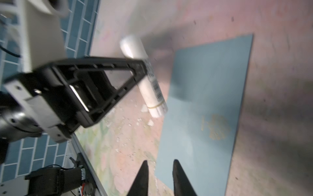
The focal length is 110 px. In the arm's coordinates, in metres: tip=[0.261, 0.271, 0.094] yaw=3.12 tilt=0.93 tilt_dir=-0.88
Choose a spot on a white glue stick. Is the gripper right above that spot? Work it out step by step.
White glue stick: pixel (149, 91)
Where the gripper would land: (198, 149)
Gap right in the picture ≈ -0.023 m
Gap up in the picture ≈ 0.070 m
Picture right, in the arm's axes = (cos(yaw), sin(yaw)) = (cos(3.12), sin(3.12)) = (-1.000, 0.022)
Picture up, in the arm's axes = (-sin(yaw), cos(yaw)) = (-0.022, -1.000)
Move = gap right × picture right + gap up × picture up = -0.023 × (-1.000, 0.022) + 0.070 × (-0.022, -1.000) = (0.021, -0.071) m
Target = tip + move = (0.261, 0.271) + (0.021, -0.071) = (0.282, 0.200) m
Length of the move = √(0.021² + (-0.071)²) = 0.074 m
Lined up (within 0.02 m)? 0.074 ≥ 0.02, so no
